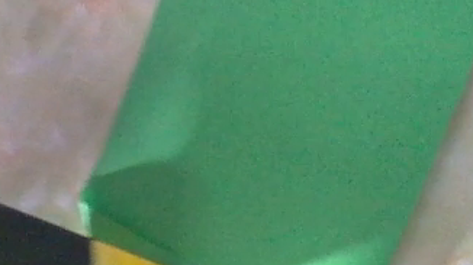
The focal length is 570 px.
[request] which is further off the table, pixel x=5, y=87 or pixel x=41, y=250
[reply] pixel x=41, y=250
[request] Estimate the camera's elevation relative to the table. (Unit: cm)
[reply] 15.5 cm
